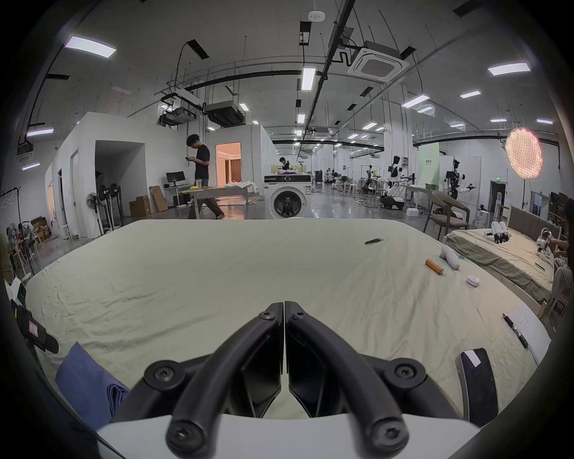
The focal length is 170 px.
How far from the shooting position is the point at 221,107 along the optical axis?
14.872 ft

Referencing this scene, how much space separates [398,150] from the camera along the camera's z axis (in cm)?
546.5

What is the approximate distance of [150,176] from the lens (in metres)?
4.22

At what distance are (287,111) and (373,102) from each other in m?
4.26

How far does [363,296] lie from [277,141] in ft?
27.08

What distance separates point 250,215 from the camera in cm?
374.5

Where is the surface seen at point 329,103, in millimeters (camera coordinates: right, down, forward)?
(2186, -6454, 6977)

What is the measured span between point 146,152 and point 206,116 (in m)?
3.08

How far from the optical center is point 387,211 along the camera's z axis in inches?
159.48

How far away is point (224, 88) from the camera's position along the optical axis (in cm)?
561.5

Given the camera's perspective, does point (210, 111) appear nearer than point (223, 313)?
No

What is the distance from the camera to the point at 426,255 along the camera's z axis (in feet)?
1.62

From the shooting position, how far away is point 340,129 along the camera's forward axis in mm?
7173

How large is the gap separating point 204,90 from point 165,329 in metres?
7.74

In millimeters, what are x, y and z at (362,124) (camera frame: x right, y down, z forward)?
(3739, -5224, 6869)

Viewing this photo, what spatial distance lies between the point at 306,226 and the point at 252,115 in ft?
30.04

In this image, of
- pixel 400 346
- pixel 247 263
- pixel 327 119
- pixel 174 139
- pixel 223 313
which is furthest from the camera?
pixel 327 119

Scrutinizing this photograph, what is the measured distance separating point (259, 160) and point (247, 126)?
1.58 metres

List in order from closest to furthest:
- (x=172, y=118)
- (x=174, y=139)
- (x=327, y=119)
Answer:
(x=172, y=118), (x=174, y=139), (x=327, y=119)

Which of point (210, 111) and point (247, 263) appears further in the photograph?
point (210, 111)

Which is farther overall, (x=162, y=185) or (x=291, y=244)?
(x=162, y=185)

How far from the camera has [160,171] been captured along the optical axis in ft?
15.29

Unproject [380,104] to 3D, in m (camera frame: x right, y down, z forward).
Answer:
(4.207, -5.682, 5.551)
